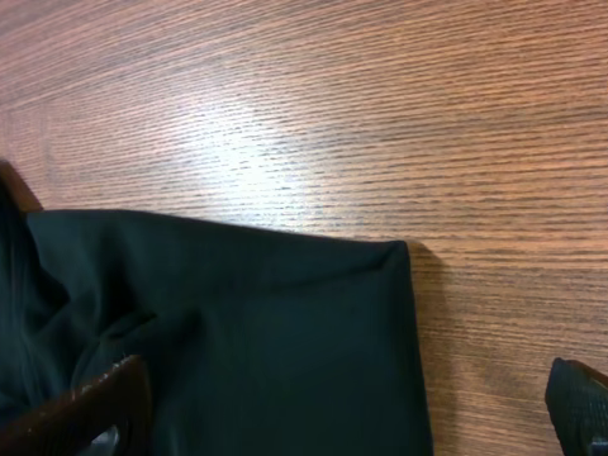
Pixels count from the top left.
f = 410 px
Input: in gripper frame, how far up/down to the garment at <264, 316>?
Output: down: 4.3 centimeters
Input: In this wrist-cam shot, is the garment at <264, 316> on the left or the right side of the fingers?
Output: left
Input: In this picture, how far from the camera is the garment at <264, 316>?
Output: approx. 18.6 centimeters
